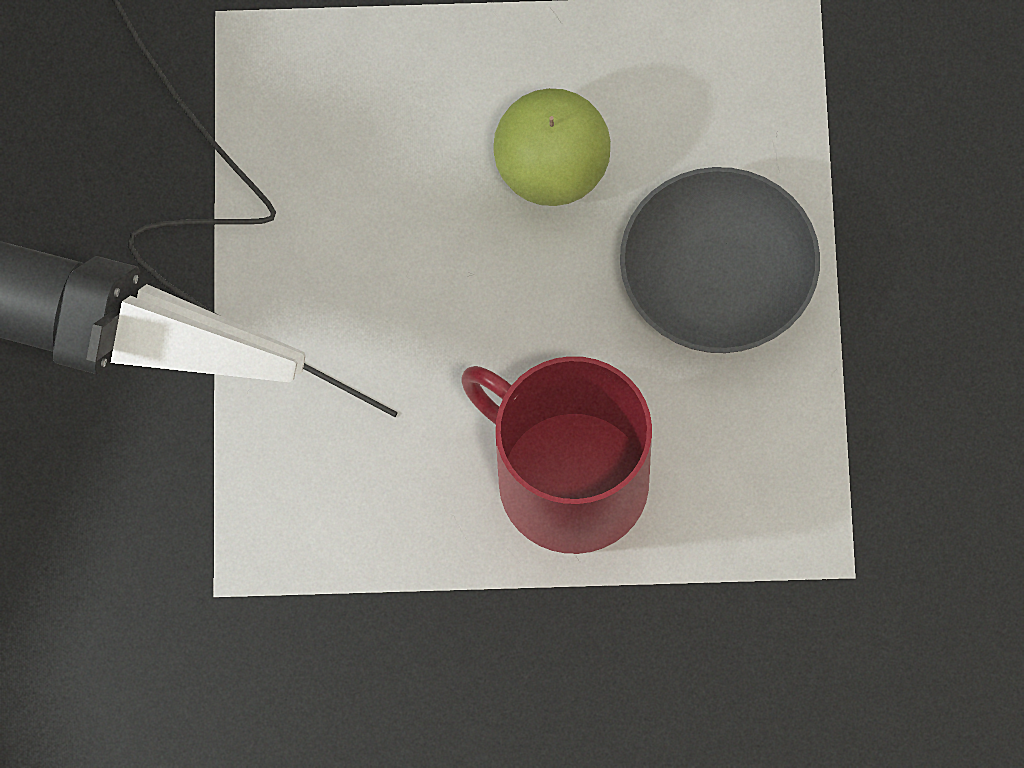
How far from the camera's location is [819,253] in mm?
2209

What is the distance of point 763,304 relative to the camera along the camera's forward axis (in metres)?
2.229

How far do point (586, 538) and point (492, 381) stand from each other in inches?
4.34

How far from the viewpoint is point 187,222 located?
7.400ft

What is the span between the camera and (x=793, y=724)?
2143mm

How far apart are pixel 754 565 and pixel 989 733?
0.170 m

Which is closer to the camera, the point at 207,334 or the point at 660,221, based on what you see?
the point at 207,334

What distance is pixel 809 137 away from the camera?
2.272m

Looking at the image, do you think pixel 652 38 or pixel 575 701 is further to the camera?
pixel 652 38

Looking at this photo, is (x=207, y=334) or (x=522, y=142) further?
(x=522, y=142)

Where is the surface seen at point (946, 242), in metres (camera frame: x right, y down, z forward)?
(0.267, -0.087, 2.246)

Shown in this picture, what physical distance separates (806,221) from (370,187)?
0.271 metres

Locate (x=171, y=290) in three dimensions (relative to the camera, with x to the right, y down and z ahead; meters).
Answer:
(-0.209, -0.057, 2.241)

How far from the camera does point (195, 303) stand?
7.338 feet

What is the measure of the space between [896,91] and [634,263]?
0.206m

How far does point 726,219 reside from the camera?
2.246 metres

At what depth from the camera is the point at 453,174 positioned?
2267 mm
